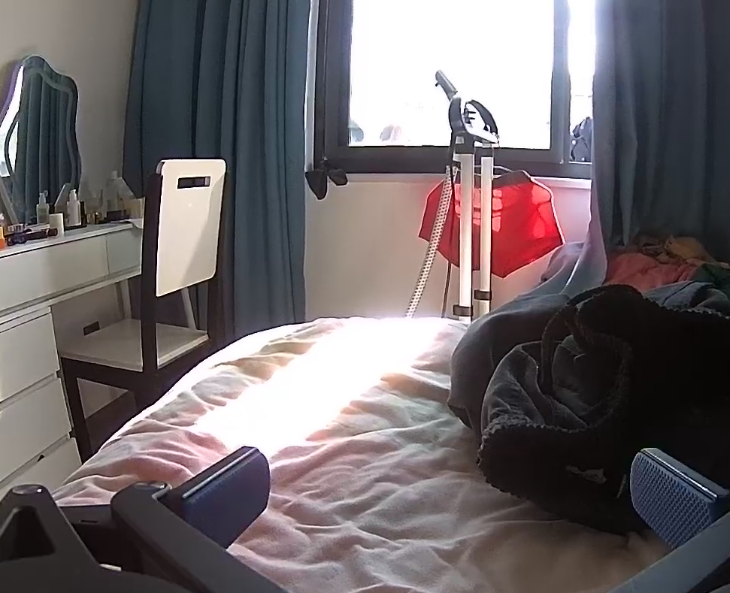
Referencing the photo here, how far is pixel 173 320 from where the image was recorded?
2055 mm

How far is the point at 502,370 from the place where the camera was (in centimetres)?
52.3

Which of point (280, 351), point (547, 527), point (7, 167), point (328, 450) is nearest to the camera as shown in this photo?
point (547, 527)

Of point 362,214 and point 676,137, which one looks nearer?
point 676,137

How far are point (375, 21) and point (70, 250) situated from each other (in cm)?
145.4

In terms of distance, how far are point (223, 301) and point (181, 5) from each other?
49.33 inches

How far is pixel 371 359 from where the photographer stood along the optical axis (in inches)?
28.85

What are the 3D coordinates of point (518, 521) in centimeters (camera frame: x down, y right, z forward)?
(18.4, 12.1, 41.9)

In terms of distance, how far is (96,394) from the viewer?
190.4 centimetres

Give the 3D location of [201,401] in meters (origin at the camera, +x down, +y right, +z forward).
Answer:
(0.121, -0.194, 0.634)

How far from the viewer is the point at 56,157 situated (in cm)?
171.5

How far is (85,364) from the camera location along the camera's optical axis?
1563 millimetres

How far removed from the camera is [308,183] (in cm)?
207.9

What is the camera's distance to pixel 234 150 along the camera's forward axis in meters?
2.065

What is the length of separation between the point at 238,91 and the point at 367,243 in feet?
2.549

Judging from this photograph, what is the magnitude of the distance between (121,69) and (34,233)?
102.0 cm

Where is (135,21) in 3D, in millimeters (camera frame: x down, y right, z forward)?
(-1172, -1030, 2077)

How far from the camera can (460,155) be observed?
140.6 centimetres

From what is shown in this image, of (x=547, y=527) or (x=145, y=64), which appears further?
(x=145, y=64)

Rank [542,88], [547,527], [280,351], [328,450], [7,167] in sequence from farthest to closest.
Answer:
[542,88] → [7,167] → [280,351] → [328,450] → [547,527]

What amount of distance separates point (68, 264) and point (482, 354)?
3.964 feet

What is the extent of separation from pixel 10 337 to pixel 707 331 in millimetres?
1369

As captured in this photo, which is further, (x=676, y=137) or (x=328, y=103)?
(x=328, y=103)
